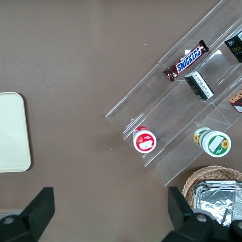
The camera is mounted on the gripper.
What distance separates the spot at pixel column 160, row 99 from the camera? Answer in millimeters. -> About 609 mm.
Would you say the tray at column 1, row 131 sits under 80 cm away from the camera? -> Yep.
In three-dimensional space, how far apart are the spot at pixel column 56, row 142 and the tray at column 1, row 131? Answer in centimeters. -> About 17.4 cm.
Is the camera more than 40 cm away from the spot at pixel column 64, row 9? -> Yep.
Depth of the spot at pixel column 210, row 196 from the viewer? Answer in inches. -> About 23.8 in.
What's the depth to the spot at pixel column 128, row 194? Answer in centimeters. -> About 66.1 cm.
